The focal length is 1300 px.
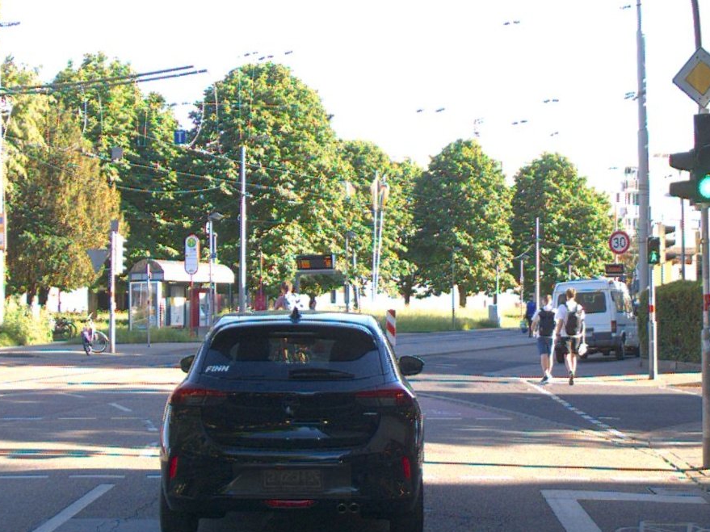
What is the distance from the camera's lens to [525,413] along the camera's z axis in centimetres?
1834

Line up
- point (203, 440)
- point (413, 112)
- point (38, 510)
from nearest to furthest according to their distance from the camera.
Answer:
point (203, 440) < point (38, 510) < point (413, 112)

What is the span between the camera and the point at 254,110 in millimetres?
65654

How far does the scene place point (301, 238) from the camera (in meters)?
67.9

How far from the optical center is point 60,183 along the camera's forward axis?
181 ft

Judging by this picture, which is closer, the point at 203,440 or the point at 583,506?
the point at 203,440

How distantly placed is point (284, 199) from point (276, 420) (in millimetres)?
58728

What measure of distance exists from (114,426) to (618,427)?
247 inches

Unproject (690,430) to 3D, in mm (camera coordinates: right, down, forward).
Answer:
(4176, 1953, 16162)

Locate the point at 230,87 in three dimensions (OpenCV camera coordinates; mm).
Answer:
(-6341, -8628, 66549)

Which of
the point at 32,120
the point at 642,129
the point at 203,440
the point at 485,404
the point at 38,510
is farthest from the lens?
the point at 32,120

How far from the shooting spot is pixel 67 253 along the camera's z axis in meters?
54.6

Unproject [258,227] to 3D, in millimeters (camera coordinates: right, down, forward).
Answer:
(-4981, -1913, 67280)

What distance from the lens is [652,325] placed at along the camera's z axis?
90.9 feet

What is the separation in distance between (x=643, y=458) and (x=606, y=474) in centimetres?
135

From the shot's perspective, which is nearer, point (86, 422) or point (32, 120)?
point (86, 422)

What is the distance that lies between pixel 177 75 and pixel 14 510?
82.6 ft

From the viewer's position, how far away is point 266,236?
6846 centimetres

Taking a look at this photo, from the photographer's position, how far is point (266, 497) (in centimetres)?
774

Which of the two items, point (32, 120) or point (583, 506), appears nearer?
point (583, 506)

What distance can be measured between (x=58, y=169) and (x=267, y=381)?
5039 centimetres

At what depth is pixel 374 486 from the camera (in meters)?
7.75

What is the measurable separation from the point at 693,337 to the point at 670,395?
26.0 ft
